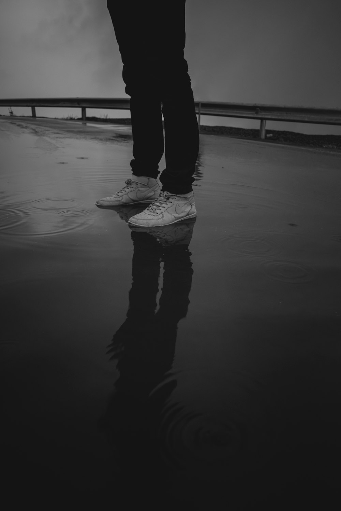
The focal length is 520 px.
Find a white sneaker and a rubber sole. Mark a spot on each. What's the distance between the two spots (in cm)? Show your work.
White sneaker: at (166, 210), depth ~ 201.5 cm
Rubber sole: at (163, 224), depth ~ 197.9 cm
Gap across the image ~ 5.7 cm
Depth gap = 201.5 - 197.9 = 3.6 cm
Distance = sqrt(gap across the image**2 + depth gap**2) = sqrt(5.7**2 + 3.6**2) = 6.7 cm
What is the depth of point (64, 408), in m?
1.085
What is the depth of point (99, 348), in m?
1.211
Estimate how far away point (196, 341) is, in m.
1.241
